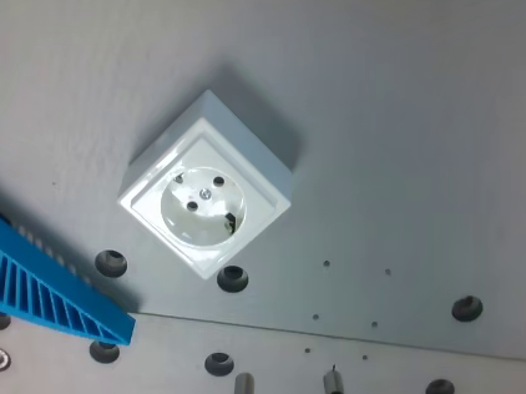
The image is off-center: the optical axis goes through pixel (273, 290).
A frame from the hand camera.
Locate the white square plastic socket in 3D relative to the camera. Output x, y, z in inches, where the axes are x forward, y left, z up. (14.7, 1.3, 2.0)
